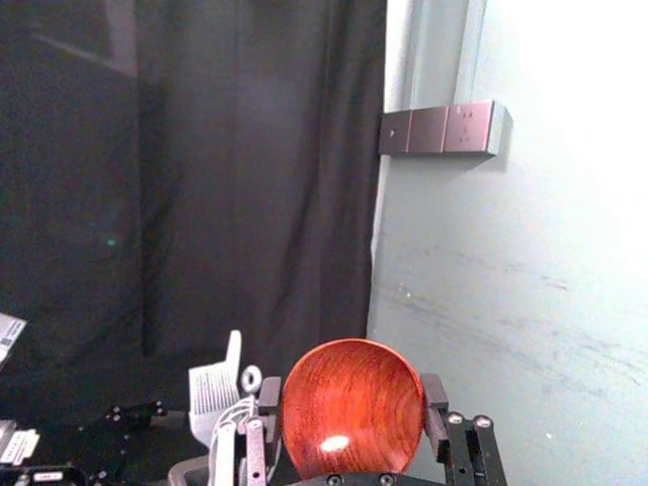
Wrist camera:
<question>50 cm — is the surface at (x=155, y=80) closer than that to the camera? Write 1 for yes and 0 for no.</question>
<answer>0</answer>
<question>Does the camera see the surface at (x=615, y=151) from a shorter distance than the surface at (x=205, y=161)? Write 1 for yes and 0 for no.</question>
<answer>1</answer>
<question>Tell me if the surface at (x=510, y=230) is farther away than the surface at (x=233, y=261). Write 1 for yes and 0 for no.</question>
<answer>0</answer>
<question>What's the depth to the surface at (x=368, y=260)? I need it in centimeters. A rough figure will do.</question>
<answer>92 cm</answer>
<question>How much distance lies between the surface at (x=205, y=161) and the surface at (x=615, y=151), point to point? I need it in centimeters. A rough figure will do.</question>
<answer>68 cm</answer>
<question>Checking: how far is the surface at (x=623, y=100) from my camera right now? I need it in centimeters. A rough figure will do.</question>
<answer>55 cm</answer>
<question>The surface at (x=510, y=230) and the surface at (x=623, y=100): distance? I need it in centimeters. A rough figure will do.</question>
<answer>24 cm</answer>
